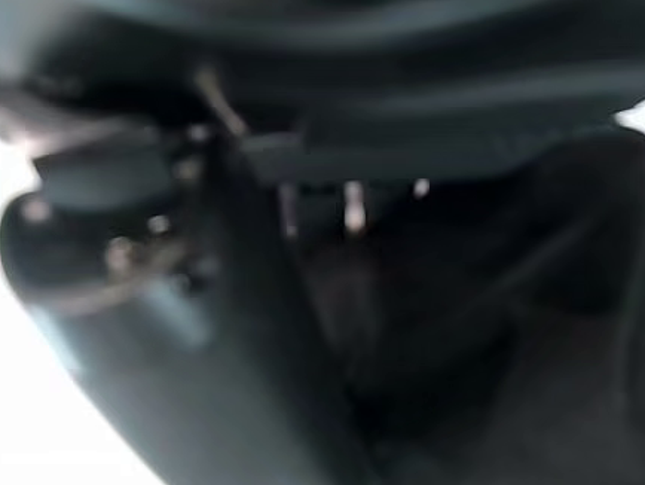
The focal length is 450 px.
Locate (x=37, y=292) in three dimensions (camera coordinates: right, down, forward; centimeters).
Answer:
(-3.7, 0.7, 6.4)

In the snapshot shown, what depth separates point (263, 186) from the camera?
7.5cm

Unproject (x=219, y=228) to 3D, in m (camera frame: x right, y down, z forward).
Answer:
(-0.014, -0.002, 0.065)

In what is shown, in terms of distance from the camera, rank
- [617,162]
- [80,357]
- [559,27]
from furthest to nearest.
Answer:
[617,162] → [80,357] → [559,27]

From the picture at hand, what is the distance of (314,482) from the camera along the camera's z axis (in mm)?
88

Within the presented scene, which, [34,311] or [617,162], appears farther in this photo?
[617,162]

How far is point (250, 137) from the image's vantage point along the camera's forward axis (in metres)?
0.065

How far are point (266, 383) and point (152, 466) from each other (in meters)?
0.030

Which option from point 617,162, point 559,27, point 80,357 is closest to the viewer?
point 559,27

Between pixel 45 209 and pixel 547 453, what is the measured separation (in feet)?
0.347

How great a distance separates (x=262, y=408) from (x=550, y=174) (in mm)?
102

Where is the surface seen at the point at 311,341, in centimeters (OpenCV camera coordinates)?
(-0.2, 1.8, 8.1)

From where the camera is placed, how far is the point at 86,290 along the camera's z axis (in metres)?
0.063

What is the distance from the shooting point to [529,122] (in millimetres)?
60

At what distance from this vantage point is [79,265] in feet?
0.211

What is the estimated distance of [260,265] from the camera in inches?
2.79

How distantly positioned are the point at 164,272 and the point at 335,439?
0.049 m

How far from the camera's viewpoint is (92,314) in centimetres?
6.4

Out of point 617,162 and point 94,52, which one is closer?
point 94,52

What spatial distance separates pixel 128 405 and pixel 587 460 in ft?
0.313

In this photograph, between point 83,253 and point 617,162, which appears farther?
point 617,162

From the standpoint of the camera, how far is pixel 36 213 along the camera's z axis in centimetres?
6.9
